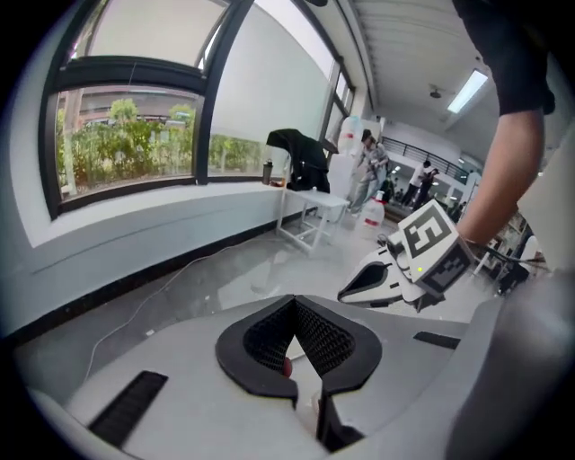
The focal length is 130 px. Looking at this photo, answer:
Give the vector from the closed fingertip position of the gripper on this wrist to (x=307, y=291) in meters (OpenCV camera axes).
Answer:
(0.087, 0.292, 0.608)

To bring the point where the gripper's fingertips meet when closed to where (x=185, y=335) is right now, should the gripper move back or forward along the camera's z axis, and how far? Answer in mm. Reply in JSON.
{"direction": "back", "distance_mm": 60}

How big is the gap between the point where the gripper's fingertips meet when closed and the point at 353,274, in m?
0.15

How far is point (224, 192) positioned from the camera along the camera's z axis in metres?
0.74

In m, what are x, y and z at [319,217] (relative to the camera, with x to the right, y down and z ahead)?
(0.378, -0.157, 1.766)

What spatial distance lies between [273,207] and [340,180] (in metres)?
0.89

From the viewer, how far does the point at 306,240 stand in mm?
1162

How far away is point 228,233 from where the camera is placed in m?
0.84

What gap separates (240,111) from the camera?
0.80 metres

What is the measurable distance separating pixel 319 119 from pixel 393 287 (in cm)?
218.5

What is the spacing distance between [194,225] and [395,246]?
0.79 m

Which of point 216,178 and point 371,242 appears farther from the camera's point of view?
point 371,242

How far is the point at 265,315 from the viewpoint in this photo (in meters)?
0.08

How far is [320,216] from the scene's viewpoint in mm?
1788

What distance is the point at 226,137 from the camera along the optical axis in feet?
2.80

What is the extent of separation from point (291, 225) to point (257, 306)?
4.390ft

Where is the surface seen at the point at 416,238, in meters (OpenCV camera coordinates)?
(0.147, 0.010, 0.126)

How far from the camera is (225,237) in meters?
0.84

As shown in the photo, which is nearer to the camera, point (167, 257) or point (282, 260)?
point (167, 257)

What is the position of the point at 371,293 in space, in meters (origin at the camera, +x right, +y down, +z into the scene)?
(0.117, 0.092, 0.169)

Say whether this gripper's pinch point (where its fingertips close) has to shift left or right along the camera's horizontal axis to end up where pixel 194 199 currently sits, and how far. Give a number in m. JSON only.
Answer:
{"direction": "left", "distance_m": 0.474}

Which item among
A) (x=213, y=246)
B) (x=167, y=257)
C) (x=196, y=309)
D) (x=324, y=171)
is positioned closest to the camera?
(x=196, y=309)

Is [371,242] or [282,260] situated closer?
[282,260]

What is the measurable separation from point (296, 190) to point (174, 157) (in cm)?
84.7

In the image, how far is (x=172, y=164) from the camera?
660 millimetres

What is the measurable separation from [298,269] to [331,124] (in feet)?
7.81

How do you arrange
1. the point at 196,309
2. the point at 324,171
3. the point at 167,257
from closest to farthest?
the point at 196,309
the point at 167,257
the point at 324,171
